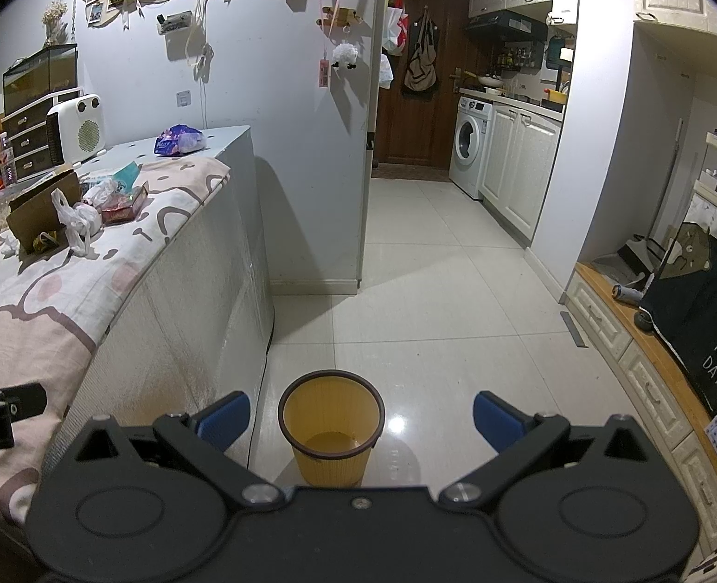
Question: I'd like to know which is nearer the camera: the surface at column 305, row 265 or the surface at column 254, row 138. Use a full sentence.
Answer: For the surface at column 305, row 265 versus the surface at column 254, row 138, closer to the camera is the surface at column 254, row 138.

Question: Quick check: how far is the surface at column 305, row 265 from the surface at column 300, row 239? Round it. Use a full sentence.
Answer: The 3D distance between the surface at column 305, row 265 and the surface at column 300, row 239 comes to 5 inches.

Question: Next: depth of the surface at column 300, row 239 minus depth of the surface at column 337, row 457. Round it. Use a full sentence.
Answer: In this image, the surface at column 300, row 239 is behind the surface at column 337, row 457 by roughly 28 inches.

